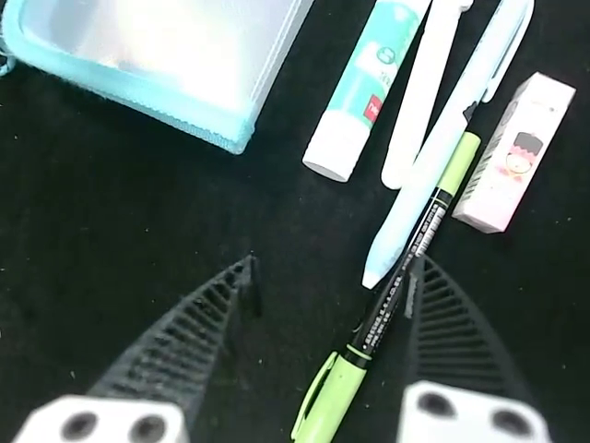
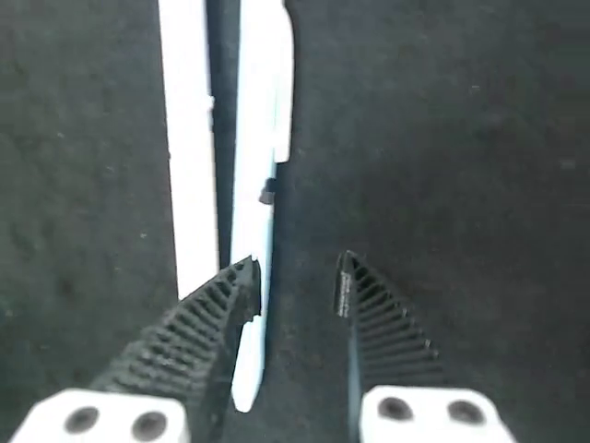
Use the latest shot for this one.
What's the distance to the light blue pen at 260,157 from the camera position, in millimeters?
136
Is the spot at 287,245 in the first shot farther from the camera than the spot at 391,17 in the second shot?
Yes
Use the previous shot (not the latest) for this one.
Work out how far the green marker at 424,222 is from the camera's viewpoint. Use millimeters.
162
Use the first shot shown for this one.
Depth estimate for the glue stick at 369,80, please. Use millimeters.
160
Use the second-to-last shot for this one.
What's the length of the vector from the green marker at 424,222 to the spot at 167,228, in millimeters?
109
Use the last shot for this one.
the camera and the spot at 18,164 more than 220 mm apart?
No
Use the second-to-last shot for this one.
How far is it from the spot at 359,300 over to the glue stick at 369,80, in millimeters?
87
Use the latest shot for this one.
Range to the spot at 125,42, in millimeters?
133
